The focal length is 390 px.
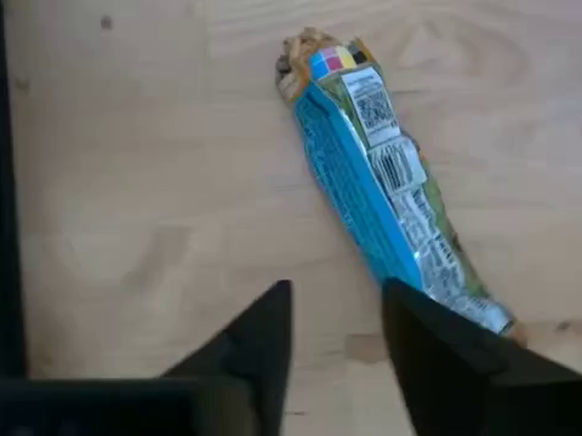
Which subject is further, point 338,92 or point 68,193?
point 68,193

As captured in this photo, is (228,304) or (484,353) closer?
(484,353)

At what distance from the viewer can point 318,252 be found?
0.516 ft

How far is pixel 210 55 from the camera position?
16.0 cm

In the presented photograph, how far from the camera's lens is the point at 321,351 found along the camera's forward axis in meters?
0.158

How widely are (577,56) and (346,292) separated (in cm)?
13.0

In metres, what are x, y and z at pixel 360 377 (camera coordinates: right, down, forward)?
(0.028, 0.064, 0.157)

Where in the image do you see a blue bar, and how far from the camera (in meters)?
[384,206], 0.134 meters

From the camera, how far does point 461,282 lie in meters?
0.135

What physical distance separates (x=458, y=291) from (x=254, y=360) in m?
0.095

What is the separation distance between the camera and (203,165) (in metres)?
0.161

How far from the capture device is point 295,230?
0.518 ft

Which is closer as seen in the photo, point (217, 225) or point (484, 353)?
point (484, 353)

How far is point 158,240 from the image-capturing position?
0.162 m

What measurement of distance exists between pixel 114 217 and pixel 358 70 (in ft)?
0.368

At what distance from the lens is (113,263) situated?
16.2 cm

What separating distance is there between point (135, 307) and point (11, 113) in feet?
0.313

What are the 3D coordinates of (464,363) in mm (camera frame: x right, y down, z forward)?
(28, 24, 62)
